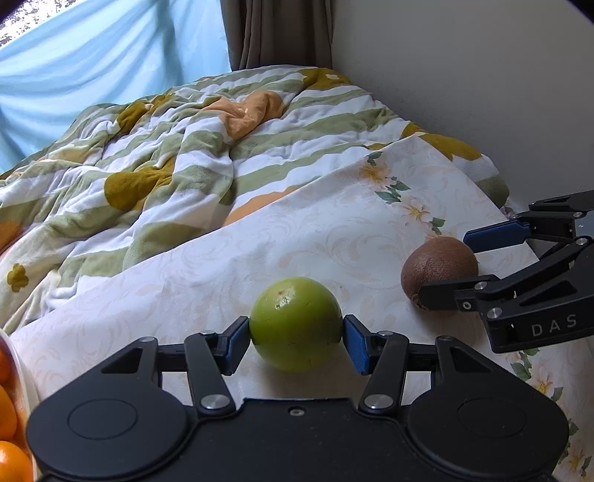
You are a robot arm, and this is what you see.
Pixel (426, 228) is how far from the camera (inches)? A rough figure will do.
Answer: About 9 inches
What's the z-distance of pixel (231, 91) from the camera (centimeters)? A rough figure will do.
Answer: About 75 centimeters
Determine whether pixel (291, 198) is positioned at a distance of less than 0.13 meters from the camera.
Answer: No
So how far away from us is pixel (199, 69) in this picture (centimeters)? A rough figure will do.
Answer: About 100 centimeters
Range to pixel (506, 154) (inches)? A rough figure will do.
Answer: About 20 inches
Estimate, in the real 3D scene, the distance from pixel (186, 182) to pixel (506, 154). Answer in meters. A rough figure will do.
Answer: About 0.74 meters
